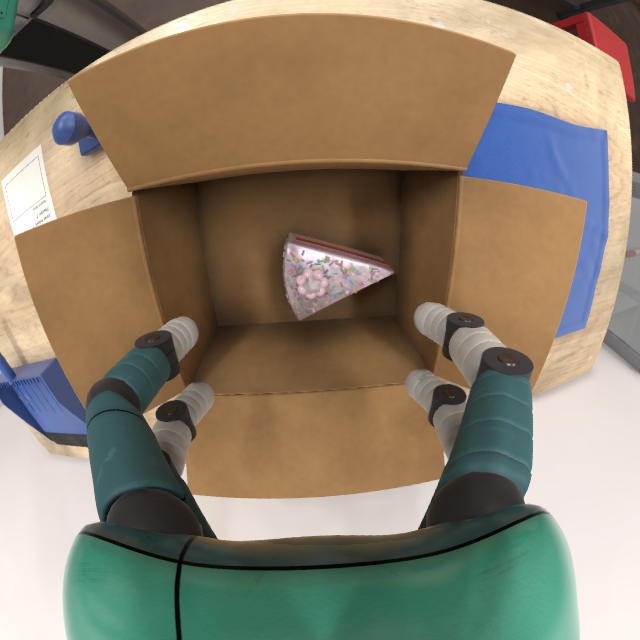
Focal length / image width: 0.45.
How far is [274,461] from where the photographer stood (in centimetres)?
18.6

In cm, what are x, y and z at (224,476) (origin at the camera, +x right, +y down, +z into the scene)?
(-7.0, 11.4, 18.0)

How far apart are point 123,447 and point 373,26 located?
0.494 ft

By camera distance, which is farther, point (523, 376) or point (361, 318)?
point (361, 318)

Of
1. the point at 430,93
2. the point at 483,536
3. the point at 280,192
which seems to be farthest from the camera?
the point at 280,192

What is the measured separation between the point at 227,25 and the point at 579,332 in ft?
1.895

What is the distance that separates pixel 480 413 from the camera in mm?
56

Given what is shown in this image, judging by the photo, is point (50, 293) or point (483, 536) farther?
point (50, 293)

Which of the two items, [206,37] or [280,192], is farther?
[280,192]

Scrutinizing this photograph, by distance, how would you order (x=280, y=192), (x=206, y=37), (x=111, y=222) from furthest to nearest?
(x=280, y=192) > (x=111, y=222) > (x=206, y=37)

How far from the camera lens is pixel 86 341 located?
13.4cm

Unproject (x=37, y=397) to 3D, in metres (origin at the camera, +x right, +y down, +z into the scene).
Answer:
(-0.544, 0.149, 0.345)

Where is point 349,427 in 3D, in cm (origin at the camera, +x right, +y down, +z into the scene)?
(2.1, 7.7, 19.6)

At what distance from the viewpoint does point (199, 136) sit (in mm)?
108

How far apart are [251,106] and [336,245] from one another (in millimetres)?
169

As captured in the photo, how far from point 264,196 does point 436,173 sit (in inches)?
5.87

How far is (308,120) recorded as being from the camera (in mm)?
108

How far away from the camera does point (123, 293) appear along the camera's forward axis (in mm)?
147

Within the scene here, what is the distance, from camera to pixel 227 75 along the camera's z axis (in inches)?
3.22

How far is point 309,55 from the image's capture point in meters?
0.078

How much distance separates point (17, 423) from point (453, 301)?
127.0cm

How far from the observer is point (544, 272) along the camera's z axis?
0.128 meters

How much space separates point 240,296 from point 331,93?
0.724 ft
